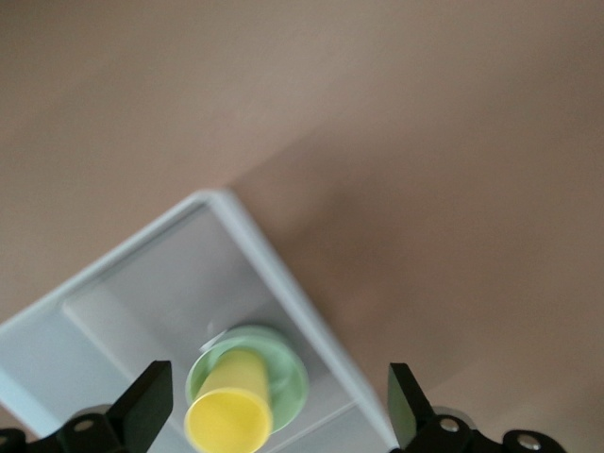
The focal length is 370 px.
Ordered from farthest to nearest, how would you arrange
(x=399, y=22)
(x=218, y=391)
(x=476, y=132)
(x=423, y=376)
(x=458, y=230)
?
1. (x=423, y=376)
2. (x=458, y=230)
3. (x=476, y=132)
4. (x=399, y=22)
5. (x=218, y=391)

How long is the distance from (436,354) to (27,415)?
1.336ft

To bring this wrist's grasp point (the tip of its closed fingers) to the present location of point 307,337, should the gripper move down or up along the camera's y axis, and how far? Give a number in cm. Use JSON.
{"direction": "down", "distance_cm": 5.7}

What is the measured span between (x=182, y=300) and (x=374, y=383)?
242 millimetres

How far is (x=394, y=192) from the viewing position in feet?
1.24

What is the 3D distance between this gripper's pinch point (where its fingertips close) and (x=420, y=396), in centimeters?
6.6

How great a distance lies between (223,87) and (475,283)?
33.7 centimetres

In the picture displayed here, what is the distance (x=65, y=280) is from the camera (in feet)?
1.24

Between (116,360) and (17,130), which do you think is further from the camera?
(116,360)

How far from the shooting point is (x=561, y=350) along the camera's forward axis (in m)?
0.44

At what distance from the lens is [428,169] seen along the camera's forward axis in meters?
0.37

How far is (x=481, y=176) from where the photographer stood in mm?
379

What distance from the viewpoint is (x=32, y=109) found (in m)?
0.34

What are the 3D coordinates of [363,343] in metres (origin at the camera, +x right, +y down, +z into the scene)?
(0.067, 0.128, 0.417)

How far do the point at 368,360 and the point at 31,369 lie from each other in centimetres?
33.6

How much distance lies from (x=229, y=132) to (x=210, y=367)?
0.23m

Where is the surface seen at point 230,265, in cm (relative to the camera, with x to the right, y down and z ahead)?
(-7.8, 3.7, 38.3)

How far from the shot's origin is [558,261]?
409mm

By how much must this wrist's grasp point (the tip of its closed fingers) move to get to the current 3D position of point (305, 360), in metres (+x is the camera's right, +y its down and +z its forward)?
(0.011, 0.086, 0.252)

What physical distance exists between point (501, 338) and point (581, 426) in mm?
181

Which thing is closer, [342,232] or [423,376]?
[342,232]

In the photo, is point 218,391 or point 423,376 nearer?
point 218,391

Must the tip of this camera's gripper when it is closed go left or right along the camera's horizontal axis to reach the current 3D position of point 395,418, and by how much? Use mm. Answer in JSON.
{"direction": "right", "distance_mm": 44}

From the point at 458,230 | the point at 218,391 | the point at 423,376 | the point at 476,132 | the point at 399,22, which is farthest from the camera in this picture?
the point at 423,376

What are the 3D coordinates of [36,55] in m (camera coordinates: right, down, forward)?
(-0.241, -0.157, 0.326)

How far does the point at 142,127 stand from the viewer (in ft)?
1.14

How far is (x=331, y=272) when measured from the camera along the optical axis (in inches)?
15.50
